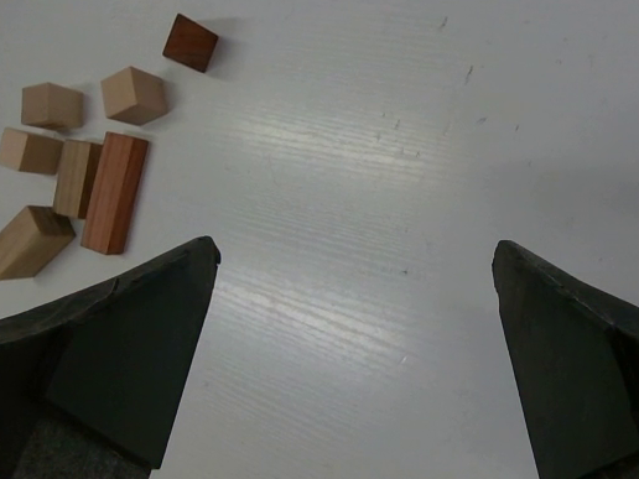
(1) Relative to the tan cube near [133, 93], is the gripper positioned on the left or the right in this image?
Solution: Right
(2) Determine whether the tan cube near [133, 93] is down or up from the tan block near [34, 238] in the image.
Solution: Up
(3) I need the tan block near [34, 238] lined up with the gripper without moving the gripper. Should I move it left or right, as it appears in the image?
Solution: Right
